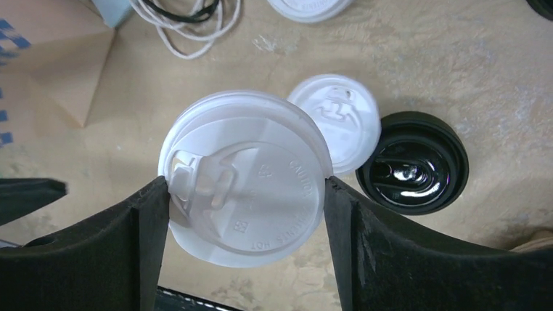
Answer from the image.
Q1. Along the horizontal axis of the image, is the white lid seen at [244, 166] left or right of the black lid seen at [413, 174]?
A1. left

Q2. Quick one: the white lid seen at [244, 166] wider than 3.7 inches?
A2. no

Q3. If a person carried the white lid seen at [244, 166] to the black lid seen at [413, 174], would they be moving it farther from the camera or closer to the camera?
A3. farther

